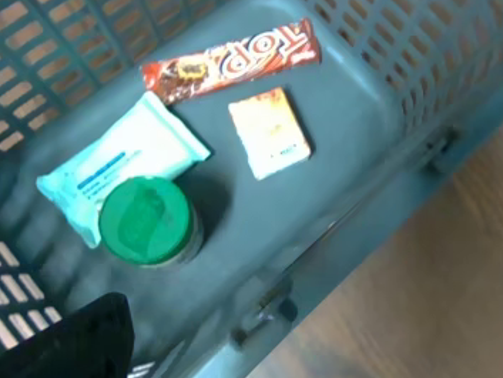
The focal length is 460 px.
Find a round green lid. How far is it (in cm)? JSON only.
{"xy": [147, 213], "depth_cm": 34.4}
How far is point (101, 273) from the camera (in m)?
0.404
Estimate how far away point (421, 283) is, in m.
0.465
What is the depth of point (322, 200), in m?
0.439
